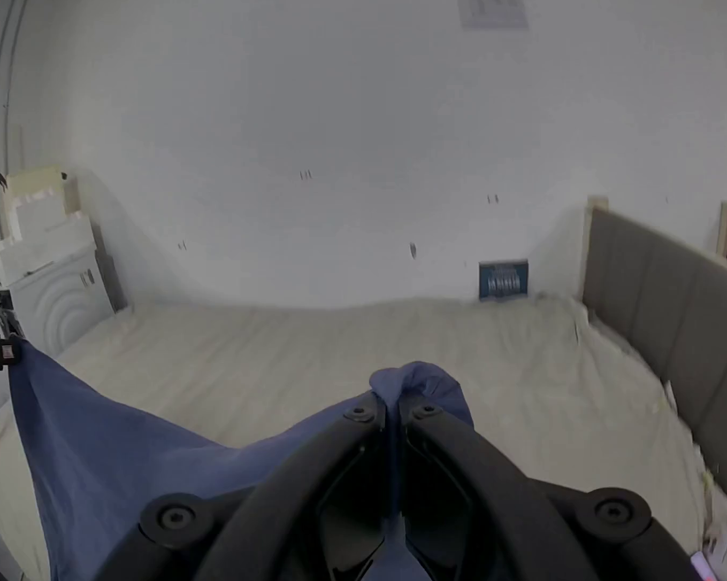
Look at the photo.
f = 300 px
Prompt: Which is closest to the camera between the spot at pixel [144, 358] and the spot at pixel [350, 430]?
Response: the spot at pixel [350, 430]

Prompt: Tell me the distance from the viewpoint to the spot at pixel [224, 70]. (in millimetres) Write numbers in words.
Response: eight hundred forty-seven millimetres

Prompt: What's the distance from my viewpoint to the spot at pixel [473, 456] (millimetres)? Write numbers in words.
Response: sixty-five millimetres

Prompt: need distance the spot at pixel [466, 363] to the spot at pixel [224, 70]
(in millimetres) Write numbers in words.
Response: one thousand two hundred forty-nine millimetres

